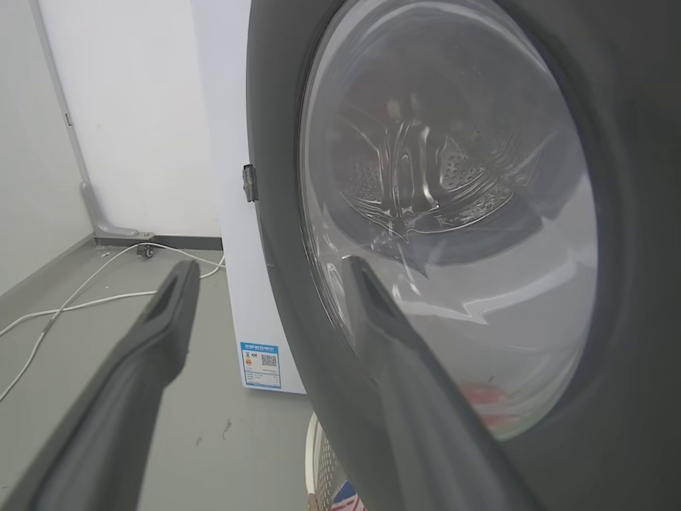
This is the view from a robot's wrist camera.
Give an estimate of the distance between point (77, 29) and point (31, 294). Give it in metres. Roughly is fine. Roughly 0.76 m.
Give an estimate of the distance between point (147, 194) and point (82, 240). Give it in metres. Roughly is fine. Roughly 0.27 m.
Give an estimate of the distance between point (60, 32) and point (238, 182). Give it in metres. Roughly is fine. Roughly 0.93 m.
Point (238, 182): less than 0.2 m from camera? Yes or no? No
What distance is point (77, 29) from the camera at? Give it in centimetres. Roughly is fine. 86 cm or so.
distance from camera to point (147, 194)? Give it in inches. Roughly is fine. Point (147, 194) sits about 44 in away.
